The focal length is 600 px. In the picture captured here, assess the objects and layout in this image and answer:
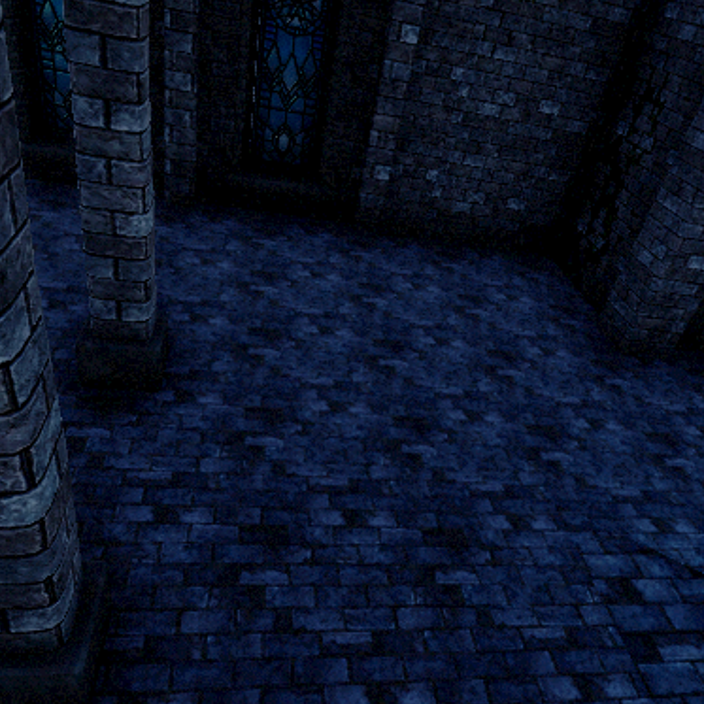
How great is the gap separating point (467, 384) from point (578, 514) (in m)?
2.06

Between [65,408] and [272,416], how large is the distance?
1.85 meters

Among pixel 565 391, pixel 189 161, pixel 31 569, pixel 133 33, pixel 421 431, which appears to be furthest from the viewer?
pixel 189 161

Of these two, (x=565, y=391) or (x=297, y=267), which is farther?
(x=297, y=267)

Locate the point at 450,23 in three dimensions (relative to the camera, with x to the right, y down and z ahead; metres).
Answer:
(1.42, -4.61, 8.91)

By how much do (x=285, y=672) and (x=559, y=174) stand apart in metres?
9.13

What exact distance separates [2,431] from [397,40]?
27.2 feet

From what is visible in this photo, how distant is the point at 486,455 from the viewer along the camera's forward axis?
5.95 metres

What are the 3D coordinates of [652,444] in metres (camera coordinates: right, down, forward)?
(3.40, 1.06, 6.62)

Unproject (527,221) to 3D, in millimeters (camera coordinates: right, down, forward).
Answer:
(3107, -2248, 10695)

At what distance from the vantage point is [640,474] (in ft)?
20.1

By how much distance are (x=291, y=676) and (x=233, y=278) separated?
18.0 ft

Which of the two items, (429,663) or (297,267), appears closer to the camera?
(429,663)

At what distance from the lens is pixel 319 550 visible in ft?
15.2

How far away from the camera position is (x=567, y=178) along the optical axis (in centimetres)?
1034

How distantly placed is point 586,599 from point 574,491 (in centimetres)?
128

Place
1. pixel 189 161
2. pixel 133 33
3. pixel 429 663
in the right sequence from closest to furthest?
pixel 429 663 < pixel 133 33 < pixel 189 161

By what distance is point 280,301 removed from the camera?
7865 mm

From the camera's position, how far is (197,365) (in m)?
6.40

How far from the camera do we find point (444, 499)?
5.34 meters

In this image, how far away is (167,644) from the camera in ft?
12.5

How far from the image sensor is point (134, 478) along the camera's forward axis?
16.2 ft

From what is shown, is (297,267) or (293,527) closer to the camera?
(293,527)
